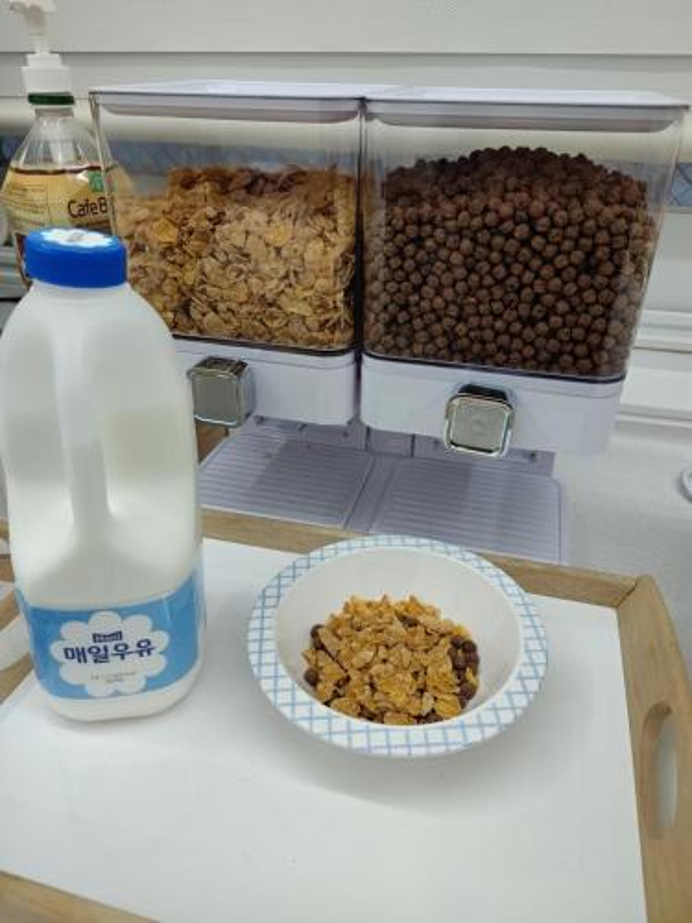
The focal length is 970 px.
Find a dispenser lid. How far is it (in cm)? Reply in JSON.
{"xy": [238, 98], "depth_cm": 51.5}
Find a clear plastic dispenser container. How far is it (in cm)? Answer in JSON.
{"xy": [246, 226], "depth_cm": 53.7}
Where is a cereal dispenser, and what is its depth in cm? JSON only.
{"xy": [397, 287], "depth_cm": 53.7}
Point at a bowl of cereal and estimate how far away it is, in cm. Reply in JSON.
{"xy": [397, 647], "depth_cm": 49.2}
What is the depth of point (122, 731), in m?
0.462
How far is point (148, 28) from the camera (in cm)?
75.5
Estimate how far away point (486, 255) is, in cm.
51.4
